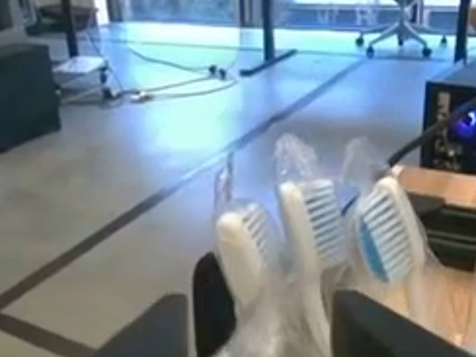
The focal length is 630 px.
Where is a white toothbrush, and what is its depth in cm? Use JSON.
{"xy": [250, 250], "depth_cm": 17.4}
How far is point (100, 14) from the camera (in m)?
5.539
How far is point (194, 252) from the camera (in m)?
2.249
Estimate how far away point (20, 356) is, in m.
1.792
